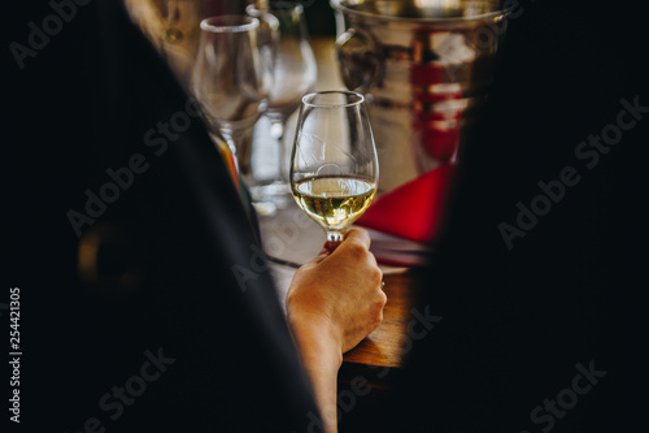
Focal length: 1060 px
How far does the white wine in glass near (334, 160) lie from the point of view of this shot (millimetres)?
854 millimetres
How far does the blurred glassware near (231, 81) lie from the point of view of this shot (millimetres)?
985 millimetres
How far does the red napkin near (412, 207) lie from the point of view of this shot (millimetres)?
971 millimetres
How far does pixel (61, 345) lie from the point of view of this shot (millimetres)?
678 millimetres
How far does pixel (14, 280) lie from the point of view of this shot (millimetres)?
657 millimetres
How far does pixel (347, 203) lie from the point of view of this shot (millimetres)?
856 millimetres
